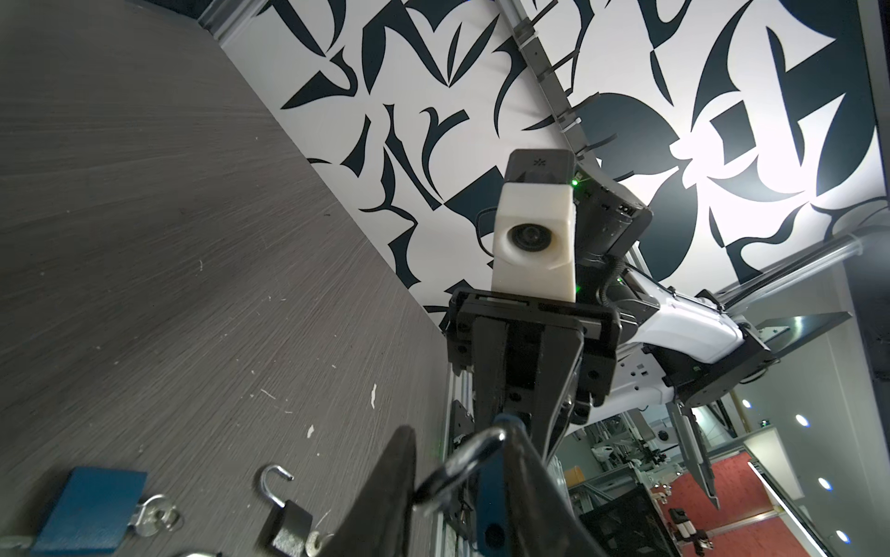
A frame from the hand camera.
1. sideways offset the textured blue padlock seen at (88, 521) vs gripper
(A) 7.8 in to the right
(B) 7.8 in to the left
(B) 7.8 in to the left
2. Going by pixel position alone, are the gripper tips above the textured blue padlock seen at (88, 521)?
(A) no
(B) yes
(B) yes
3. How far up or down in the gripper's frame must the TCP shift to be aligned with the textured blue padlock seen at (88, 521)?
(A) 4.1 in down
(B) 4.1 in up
(A) 4.1 in down
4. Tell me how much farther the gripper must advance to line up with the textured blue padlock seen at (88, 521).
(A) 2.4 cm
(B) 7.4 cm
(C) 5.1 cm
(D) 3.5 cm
(D) 3.5 cm
